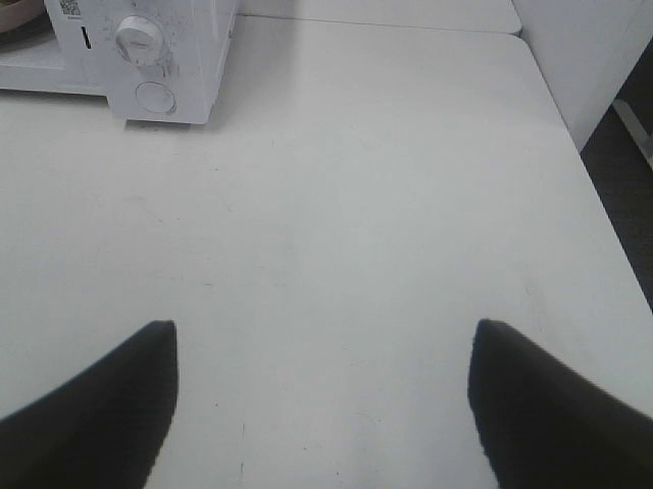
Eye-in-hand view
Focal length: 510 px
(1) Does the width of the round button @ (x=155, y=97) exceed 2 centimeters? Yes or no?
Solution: yes
